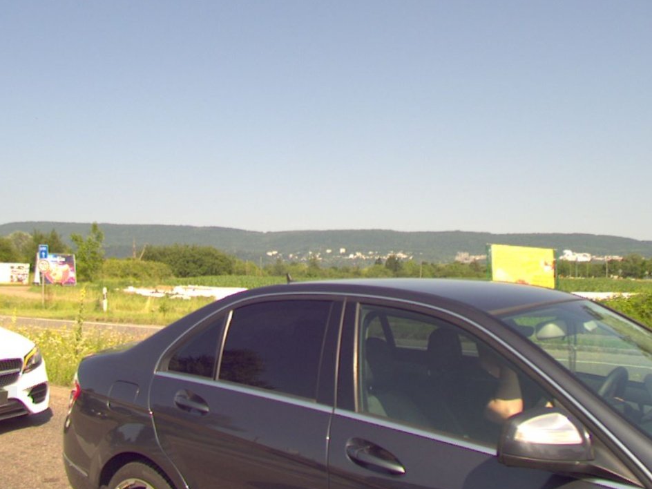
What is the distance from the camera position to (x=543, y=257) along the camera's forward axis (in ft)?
86.8

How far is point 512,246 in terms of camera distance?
25.8 m

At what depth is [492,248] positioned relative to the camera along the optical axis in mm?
25298

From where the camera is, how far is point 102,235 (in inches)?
2762

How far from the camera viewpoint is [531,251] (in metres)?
26.2

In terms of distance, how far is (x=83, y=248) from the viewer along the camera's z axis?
6937 centimetres

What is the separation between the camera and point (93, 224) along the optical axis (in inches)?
2723

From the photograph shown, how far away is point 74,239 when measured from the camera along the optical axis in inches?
2627

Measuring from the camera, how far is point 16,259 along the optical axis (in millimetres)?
70339
